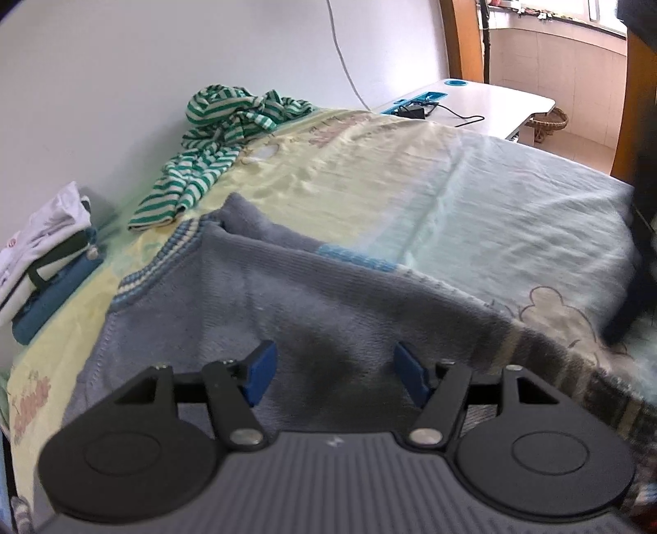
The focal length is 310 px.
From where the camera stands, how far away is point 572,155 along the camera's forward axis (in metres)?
1.583

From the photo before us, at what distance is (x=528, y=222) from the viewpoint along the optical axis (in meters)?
0.232

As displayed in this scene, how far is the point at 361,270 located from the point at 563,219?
19.8 cm

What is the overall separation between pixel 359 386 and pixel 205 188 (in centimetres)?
37.9

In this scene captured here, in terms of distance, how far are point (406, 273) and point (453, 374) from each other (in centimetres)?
11.8

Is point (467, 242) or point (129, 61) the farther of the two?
point (129, 61)

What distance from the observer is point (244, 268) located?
0.239 m

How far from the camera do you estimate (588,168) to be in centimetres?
26.7

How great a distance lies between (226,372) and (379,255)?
177mm

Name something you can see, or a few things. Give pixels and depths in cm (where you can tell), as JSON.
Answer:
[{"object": "woven basket", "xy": [550, 121]}, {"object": "bed", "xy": [472, 180], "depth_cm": 29.0}, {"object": "grey sweater", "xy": [263, 300], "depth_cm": 21.1}, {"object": "desk", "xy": [493, 99], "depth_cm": 81.4}]

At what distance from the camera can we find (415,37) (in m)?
0.901

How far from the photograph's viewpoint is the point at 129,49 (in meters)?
0.373

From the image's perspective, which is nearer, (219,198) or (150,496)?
(150,496)

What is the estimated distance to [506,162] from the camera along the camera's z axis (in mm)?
302

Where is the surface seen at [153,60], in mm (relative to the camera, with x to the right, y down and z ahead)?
(-377, -431, 424)

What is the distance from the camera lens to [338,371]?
16.5 centimetres

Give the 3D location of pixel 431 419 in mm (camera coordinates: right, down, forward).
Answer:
(23, 36, 66)

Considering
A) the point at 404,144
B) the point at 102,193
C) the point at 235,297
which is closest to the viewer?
the point at 235,297
